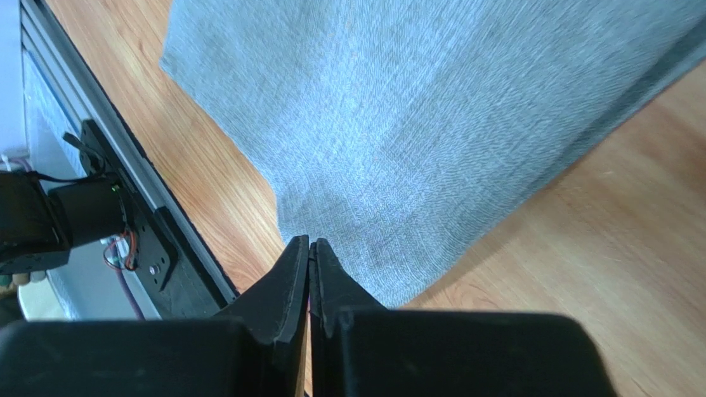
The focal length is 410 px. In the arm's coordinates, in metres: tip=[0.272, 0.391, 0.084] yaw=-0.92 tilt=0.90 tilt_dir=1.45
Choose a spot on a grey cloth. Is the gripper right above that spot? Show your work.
Grey cloth: at (408, 90)
Where the gripper would land: (404, 201)
Gap right in the image ~ -0.001 m
Gap up in the image ~ 0.052 m
Image right, in the arm's axes = (cos(yaw), sin(yaw)) = (cos(-0.92), sin(-0.92)) = (0.606, -0.796)
Image up, in the arm's axes = (-sin(yaw), cos(yaw)) = (0.796, 0.606)
Move = gap right * image right + gap up * image up = -0.001 * (0.606, -0.796) + 0.052 * (0.796, 0.606) = (0.041, 0.032) m
New position = tip + move = (0.272, 0.391) + (0.041, 0.032) = (0.313, 0.423) m
Length of the move = sqrt(0.041**2 + 0.032**2) = 0.052 m
Lined up (within 0.02 m)? 0.052 >= 0.02, so no
